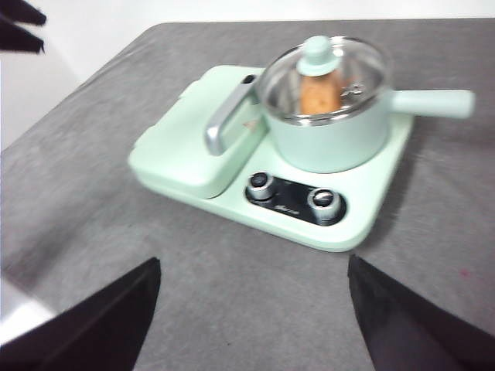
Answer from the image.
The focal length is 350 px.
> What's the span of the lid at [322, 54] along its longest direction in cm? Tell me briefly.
Maybe 15.1 centimeters.
